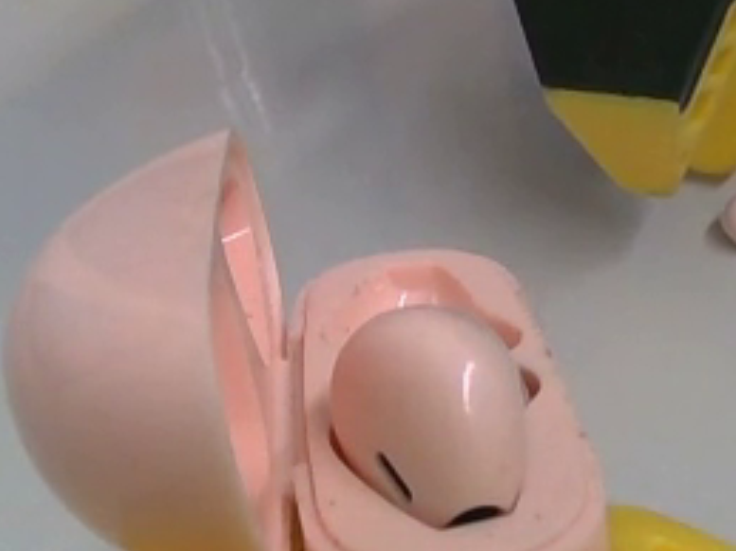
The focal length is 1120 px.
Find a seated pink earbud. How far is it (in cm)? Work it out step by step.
Position in the image: (430, 393)
Endpoints: (429, 308), (429, 524)
Apparent span = 524 − 308 = 216 px
Physical span ≈ 1.4 cm
Distance from the camera = focal length × physical span ÷ apparent span = 1120 × 1.4 ÷ 216 = 7.3 cm
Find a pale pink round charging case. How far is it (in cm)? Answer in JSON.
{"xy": [163, 393], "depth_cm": 6.3}
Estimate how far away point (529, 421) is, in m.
0.08
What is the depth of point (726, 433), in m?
0.24
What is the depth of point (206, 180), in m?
0.08
